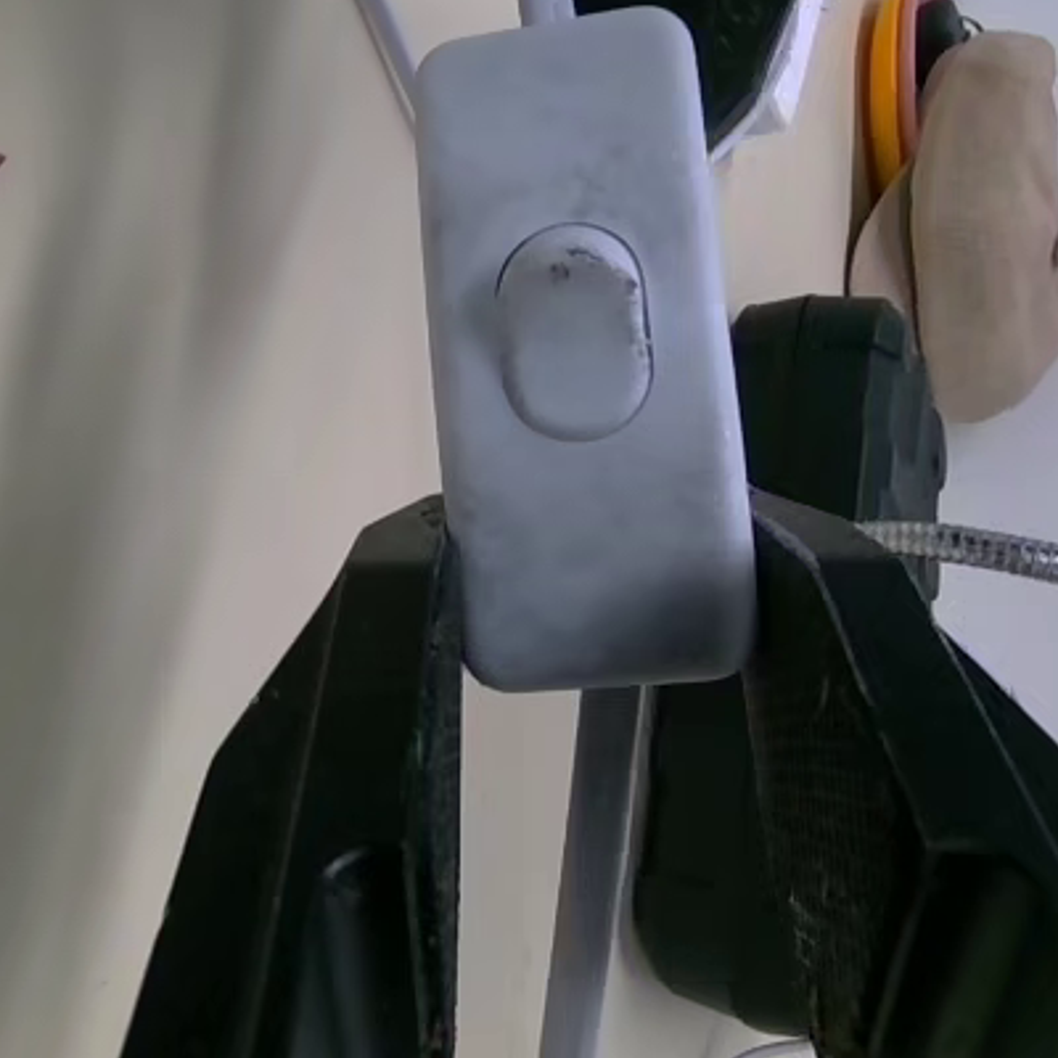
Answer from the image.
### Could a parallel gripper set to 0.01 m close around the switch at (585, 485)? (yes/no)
no

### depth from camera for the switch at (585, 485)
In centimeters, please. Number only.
8.2

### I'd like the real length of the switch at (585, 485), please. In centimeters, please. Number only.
5.6

